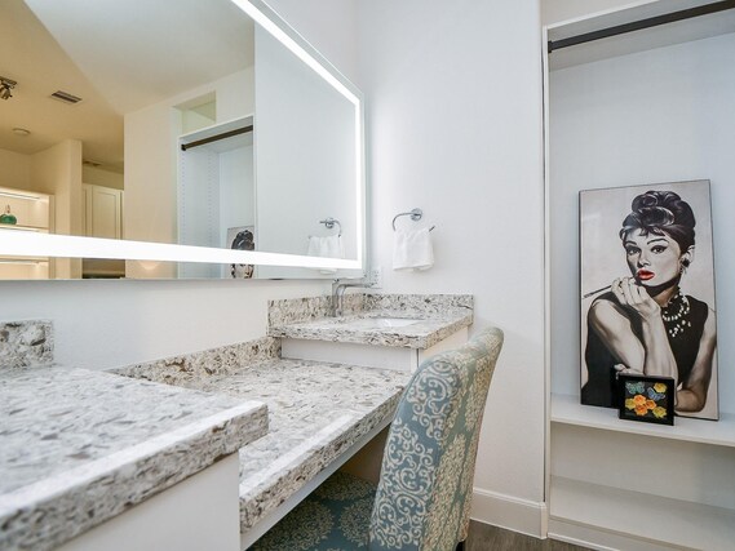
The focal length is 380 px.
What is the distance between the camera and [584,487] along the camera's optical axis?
197cm

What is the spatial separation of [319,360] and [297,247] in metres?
0.54

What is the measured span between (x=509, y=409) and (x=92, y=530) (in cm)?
181

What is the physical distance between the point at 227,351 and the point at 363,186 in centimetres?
128

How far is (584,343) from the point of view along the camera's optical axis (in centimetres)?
196

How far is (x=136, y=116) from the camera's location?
3.38ft

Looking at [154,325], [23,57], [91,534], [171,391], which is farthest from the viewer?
[154,325]

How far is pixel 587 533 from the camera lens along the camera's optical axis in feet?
5.44

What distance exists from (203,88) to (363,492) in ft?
4.34

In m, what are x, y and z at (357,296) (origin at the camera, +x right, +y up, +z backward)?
(-0.06, -0.12, -2.13)

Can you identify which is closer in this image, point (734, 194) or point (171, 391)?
point (171, 391)

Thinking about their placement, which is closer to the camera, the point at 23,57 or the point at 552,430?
the point at 23,57

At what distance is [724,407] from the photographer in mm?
1802

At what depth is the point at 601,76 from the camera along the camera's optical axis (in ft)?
6.64

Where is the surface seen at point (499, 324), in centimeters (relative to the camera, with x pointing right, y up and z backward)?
(64, -24, -187)

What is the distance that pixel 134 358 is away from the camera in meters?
0.99

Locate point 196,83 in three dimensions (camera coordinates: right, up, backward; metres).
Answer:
(-0.54, 0.61, -1.20)

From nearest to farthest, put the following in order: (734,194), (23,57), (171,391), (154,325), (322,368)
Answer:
(171,391), (23,57), (154,325), (322,368), (734,194)

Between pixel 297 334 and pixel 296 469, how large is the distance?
2.69 feet

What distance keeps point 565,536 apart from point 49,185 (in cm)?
225

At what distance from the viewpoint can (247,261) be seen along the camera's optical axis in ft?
4.59

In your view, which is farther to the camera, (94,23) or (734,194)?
(734,194)

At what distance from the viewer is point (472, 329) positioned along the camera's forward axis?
6.35 feet
